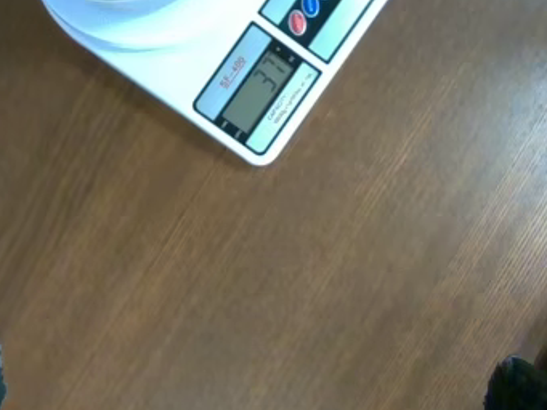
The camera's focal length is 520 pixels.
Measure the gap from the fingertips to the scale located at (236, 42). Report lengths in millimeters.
Approx. 271 millimeters
